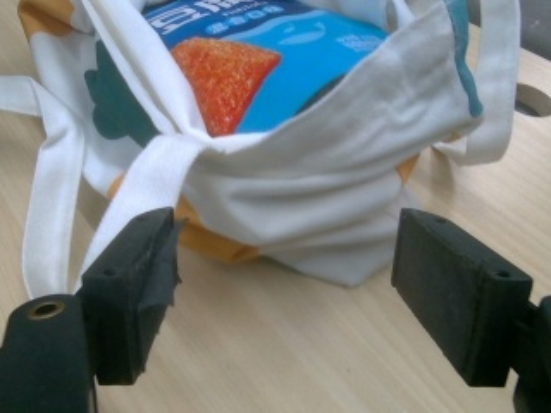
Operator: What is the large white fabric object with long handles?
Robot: A tote bag.
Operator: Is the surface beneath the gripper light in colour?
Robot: Yes, the surface is a light wood colour.
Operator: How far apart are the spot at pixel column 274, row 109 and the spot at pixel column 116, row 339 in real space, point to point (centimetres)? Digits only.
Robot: 13.7
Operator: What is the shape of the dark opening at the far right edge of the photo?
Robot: The visible part of the opening is rounded.
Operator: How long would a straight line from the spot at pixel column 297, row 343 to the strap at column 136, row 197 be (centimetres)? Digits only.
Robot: 13.2
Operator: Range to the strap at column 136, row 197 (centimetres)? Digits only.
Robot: 11.2
